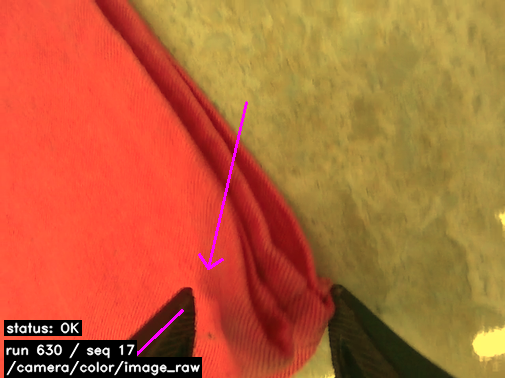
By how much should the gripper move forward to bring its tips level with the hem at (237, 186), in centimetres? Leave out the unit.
1.7
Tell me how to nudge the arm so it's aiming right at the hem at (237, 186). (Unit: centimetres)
0.8 to the left, 3.2 up
